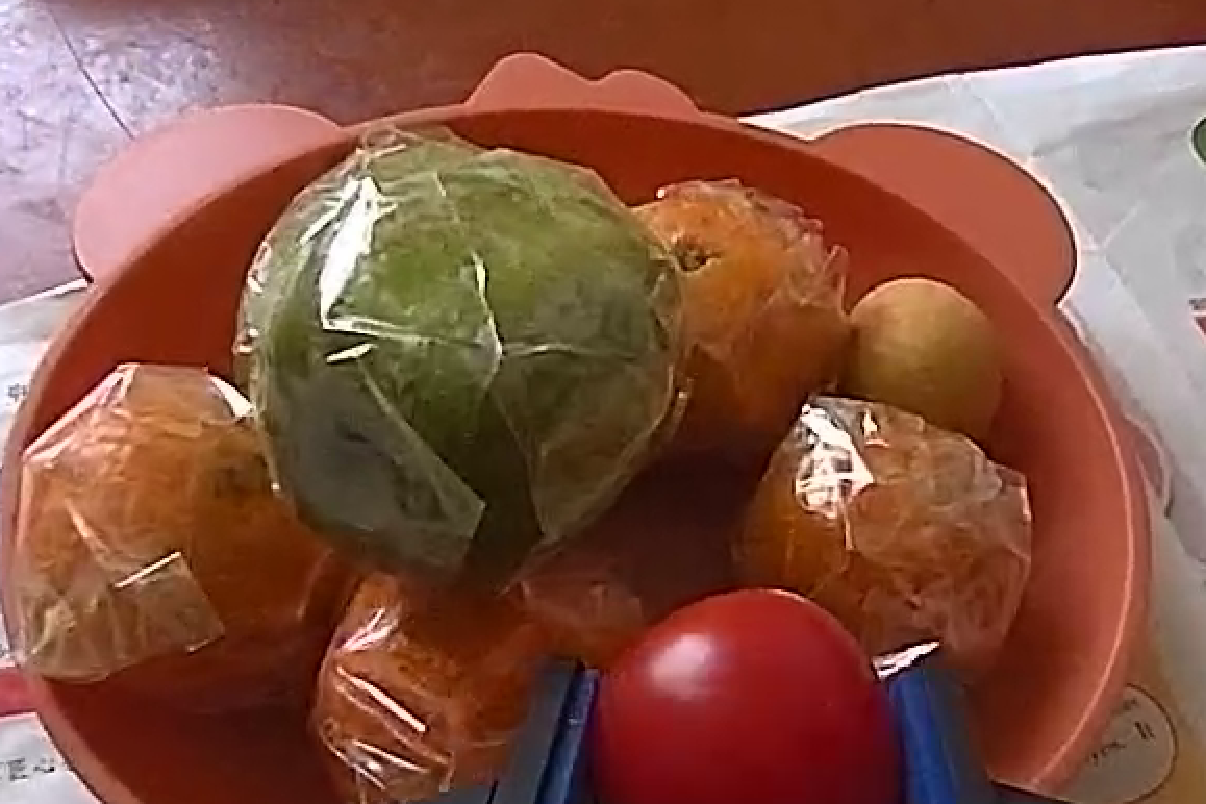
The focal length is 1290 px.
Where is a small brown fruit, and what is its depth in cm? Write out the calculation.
Pixel: (923, 359)
Endpoints: (850, 324), (1004, 376)
Size in the image = sqrt((1004 - 850)^2 + (376 - 324)^2) = 163 px
True size: about 2.4 cm
Depth = focal length * true size / size in the image = 1290 * 2.4 / 163 = 19.0 cm
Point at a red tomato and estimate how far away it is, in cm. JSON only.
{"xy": [742, 765], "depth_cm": 10.5}
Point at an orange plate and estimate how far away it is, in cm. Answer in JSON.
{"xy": [1107, 609], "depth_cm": 16.6}
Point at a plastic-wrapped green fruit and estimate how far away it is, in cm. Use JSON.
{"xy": [461, 369], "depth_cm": 11.9}
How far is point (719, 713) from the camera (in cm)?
10.7
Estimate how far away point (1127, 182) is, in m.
0.25
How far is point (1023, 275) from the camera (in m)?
0.20
